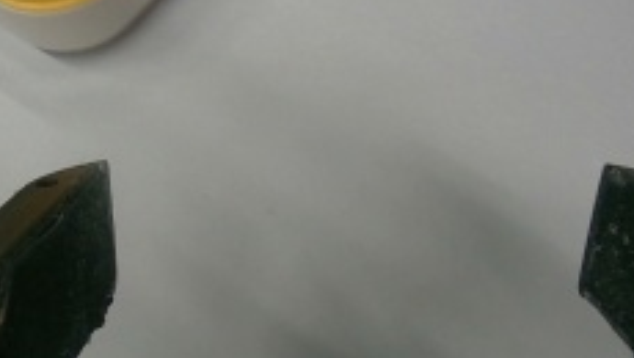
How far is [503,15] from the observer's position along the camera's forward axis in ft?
0.66

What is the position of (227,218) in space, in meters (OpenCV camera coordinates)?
(-0.025, 0.011, 0.167)

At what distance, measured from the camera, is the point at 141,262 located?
0.16 meters

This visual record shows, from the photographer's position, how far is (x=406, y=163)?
17.6 cm

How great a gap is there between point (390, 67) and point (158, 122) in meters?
0.07

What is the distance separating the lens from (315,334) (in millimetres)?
155

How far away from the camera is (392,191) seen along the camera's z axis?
173mm

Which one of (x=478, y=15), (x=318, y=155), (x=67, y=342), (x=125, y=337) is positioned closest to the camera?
(x=67, y=342)

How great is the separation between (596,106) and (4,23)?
0.593 feet

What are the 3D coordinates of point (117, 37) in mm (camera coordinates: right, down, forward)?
(-65, -46, 190)

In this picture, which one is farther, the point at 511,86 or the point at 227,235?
the point at 511,86

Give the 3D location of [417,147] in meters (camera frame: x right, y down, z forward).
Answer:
(0.029, -0.009, 0.179)

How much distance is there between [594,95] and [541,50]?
2.1cm

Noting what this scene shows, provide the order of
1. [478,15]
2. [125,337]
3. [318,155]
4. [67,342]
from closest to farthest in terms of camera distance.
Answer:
[67,342]
[125,337]
[318,155]
[478,15]

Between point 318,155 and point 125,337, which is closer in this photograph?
point 125,337

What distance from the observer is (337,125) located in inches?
7.11

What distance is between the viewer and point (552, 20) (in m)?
0.20

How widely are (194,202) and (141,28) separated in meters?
0.06

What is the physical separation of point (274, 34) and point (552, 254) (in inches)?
4.20

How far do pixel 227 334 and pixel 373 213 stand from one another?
0.170ft

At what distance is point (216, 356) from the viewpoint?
0.15 meters

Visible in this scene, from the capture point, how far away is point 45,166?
0.561ft
